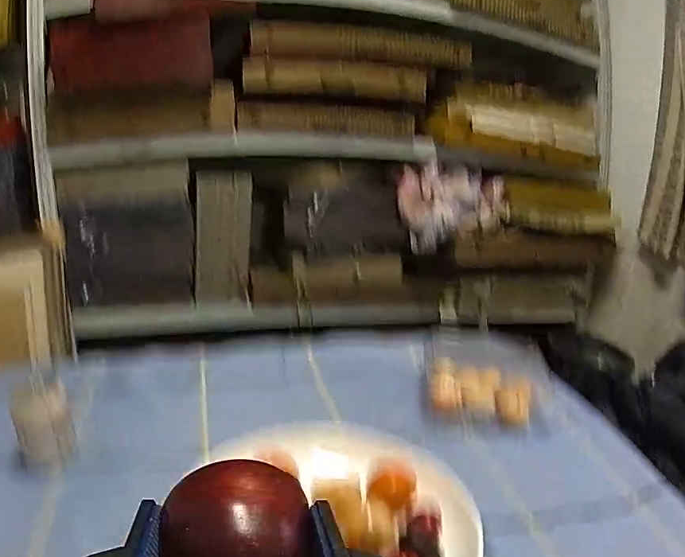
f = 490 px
### Camera-to-spot at (435, 455) range? Answer in cm.
51

### Which of the spot at (8, 478) and the spot at (216, 294) is the camera farther from?
spot at (216, 294)

### What depth would a depth sensor at the camera report for the spot at (59, 290)? Answer in cm.
123

### How far is the spot at (85, 231) from where the picture was taken? Answer in cm.
129

### What distance is the spot at (579, 529) from the camera at? Answer in cm.
40

### Please verify whether the lens is less than 70 cm from the spot at (316, 172).
no

### Can you measure the spot at (8, 478) to the spot at (85, 231)? Answer in cm.
105

